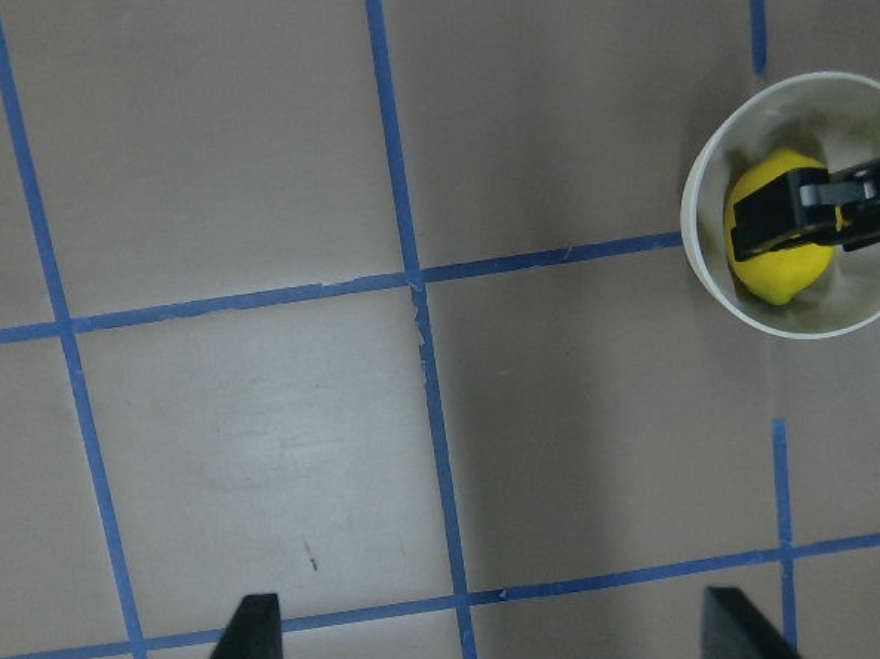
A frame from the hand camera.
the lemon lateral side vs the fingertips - right
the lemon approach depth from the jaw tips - 26.7cm
